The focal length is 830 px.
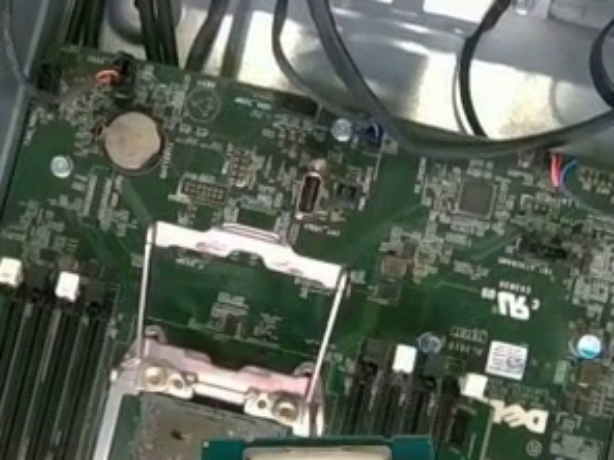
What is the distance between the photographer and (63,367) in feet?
0.930

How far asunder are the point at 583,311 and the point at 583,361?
0.017 m

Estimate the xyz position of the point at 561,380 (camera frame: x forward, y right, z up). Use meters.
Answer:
(0.289, 0.088, -0.052)

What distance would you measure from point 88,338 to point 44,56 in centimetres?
10.2

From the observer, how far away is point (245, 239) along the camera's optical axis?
289mm

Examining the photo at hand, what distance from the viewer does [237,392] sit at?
28.0 centimetres

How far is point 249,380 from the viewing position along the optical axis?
279 millimetres

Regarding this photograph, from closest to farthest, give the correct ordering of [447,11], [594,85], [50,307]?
[447,11], [50,307], [594,85]

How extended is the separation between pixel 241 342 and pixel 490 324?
0.286 feet

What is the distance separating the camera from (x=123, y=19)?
31.1cm

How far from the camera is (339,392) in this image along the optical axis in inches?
11.27

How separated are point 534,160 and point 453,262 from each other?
46mm

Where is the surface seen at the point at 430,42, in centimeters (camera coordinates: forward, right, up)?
(31.0, 4.6, 7.0)

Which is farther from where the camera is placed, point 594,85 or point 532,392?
point 594,85

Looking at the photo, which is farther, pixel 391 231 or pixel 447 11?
pixel 391 231

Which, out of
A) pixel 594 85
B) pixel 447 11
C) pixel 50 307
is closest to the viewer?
pixel 447 11

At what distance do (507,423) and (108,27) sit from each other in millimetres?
206

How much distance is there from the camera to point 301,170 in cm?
29.3

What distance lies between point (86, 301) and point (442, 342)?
0.122m

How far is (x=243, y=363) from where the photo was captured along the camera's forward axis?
28.6 centimetres

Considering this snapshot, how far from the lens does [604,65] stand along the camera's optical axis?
1.022ft

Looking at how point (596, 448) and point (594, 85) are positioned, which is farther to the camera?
point (594, 85)

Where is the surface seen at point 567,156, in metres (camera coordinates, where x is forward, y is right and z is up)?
(0.283, 0.088, 0.025)
